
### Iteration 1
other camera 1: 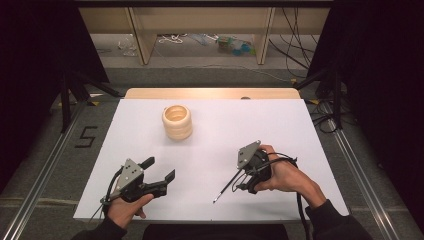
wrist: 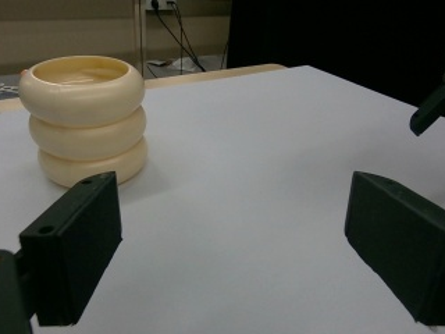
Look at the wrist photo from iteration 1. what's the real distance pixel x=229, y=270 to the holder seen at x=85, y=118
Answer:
Close to 6.1 inches.

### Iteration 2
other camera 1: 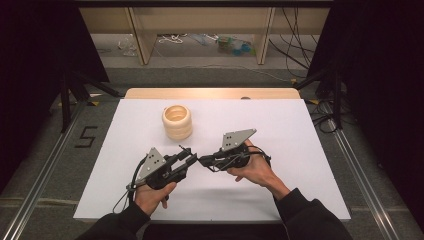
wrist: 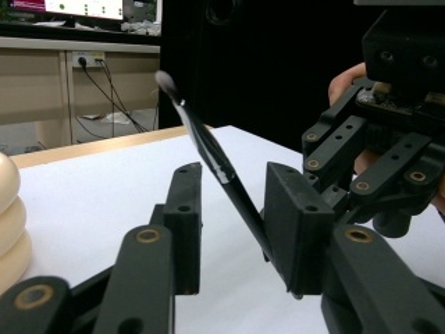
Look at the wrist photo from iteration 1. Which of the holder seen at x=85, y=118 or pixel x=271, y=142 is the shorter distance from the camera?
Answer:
It's the holder seen at x=85, y=118.
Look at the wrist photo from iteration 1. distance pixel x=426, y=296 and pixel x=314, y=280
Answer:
Looks like 6.1 inches.
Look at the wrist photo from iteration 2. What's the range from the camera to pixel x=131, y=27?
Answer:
It's about 74.9 inches away.
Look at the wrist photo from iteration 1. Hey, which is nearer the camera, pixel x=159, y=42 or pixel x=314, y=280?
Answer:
pixel x=314, y=280
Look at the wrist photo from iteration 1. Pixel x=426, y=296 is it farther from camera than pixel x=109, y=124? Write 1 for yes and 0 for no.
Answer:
0
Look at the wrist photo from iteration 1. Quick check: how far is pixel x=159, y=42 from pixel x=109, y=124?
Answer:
Just about 64.1 inches.
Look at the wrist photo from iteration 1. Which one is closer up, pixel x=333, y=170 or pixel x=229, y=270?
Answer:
Pixel x=229, y=270.
